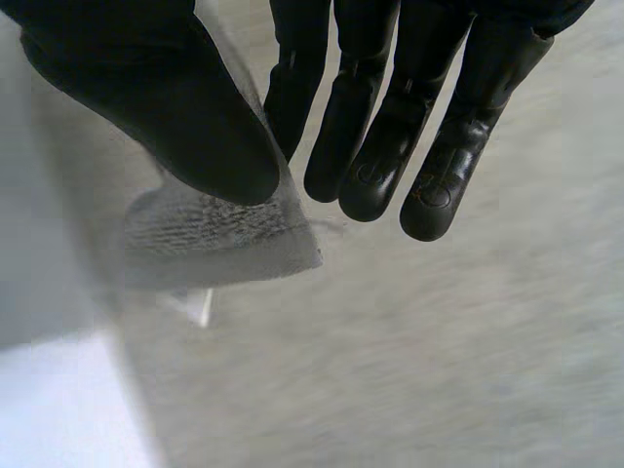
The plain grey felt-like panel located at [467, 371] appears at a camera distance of 57.8 cm.
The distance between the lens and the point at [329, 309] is 57.7 cm.
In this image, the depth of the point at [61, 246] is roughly 53.6 cm.
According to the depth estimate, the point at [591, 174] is 57.1 cm from the camera.
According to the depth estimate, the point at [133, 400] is 56.9 cm from the camera.
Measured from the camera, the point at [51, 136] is 56.9 cm away.
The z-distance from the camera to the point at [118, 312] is 57.2 cm.
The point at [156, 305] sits 57.4 cm from the camera.
